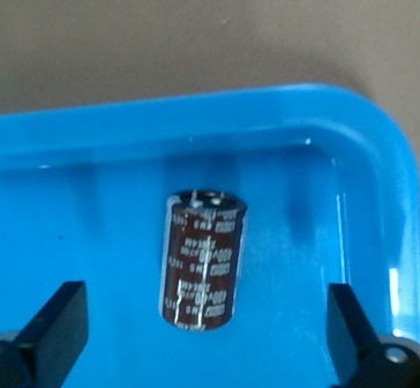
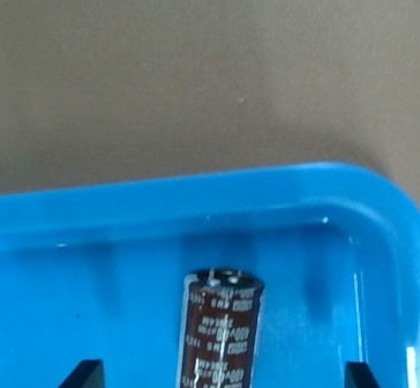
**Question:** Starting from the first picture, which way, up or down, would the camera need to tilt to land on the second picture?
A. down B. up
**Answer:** B.

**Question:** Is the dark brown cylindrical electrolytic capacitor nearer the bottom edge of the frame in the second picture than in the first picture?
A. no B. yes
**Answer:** B.

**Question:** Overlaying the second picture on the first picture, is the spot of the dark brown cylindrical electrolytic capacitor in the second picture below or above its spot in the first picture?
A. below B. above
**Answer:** A.

